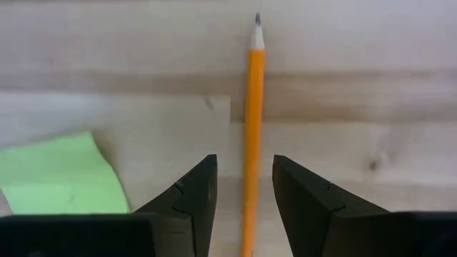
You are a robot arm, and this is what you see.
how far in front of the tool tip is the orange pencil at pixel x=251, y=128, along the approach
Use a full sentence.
Only counting the approach direction, the orange pencil at pixel x=251, y=128 is forward of the fingertip plane by 1.8 centimetres.
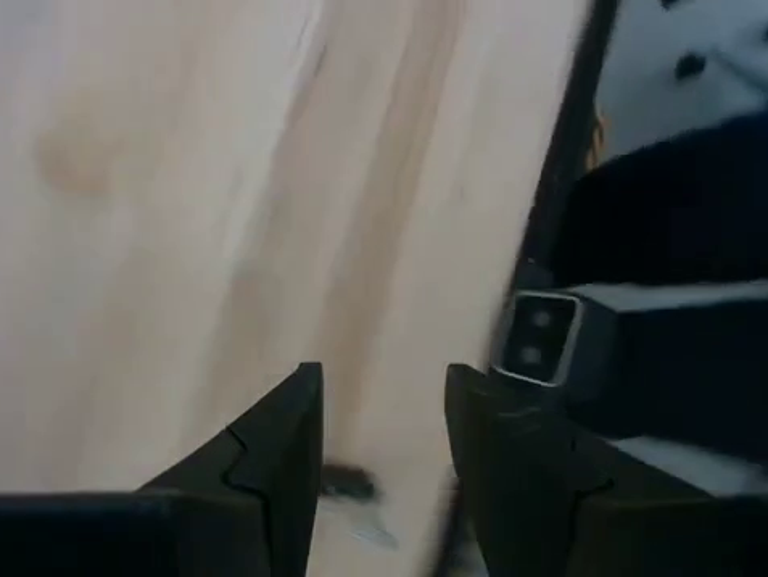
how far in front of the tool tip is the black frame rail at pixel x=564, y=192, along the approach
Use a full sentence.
Only counting the approach direction, the black frame rail at pixel x=564, y=192 is forward of the fingertip plane by 20.5 centimetres.
